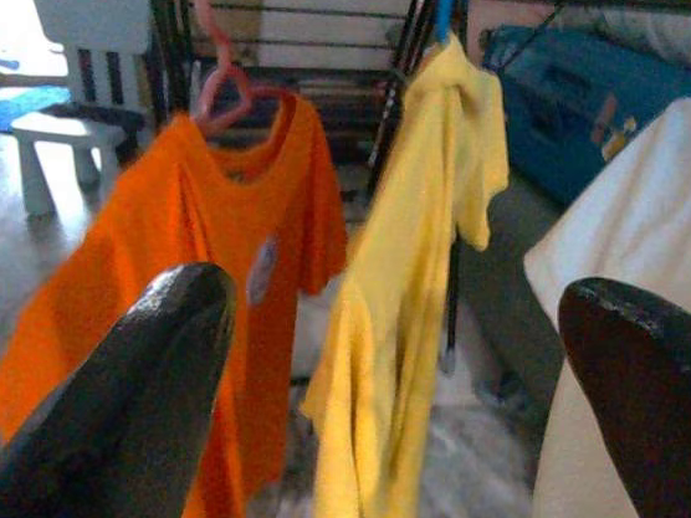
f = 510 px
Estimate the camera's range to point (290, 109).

approx. 48.8 centimetres

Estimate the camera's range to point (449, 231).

approx. 44.5 centimetres

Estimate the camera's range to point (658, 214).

approx. 38.7 centimetres

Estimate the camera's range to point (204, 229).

approx. 34.2 centimetres

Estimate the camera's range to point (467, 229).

approx. 59.0 centimetres

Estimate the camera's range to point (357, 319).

approx. 36.9 centimetres

